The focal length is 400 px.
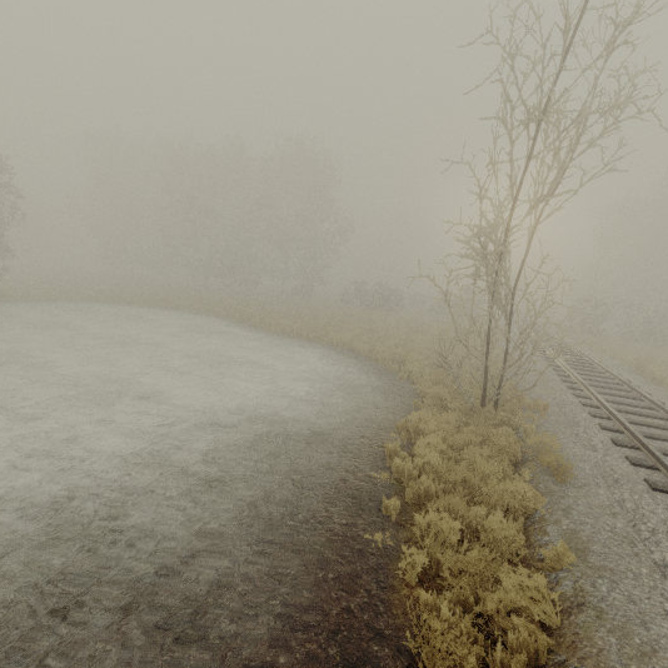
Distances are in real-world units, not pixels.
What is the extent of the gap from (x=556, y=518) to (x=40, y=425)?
10.0 m

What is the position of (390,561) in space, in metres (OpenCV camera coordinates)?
(0.75, 3.07, 5.54)

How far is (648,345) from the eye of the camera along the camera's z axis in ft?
95.5

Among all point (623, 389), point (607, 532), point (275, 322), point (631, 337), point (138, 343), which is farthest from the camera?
point (631, 337)

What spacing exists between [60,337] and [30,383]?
7215mm

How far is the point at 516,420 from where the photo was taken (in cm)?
1046

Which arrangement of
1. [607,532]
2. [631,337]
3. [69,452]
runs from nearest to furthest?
[607,532] → [69,452] → [631,337]

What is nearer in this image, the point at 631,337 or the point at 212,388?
the point at 212,388

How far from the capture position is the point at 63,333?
1803cm

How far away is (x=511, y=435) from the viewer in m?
8.41

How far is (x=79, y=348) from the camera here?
614 inches

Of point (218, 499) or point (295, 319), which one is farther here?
point (295, 319)

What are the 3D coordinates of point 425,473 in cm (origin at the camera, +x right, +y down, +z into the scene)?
(172, 264, 775)

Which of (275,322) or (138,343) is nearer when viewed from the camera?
(138,343)

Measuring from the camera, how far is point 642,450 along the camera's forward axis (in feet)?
27.7

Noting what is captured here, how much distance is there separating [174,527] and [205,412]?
4.68m

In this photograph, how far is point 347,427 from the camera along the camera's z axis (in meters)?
10.1

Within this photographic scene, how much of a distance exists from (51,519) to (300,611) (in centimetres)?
387

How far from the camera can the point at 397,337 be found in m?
23.2
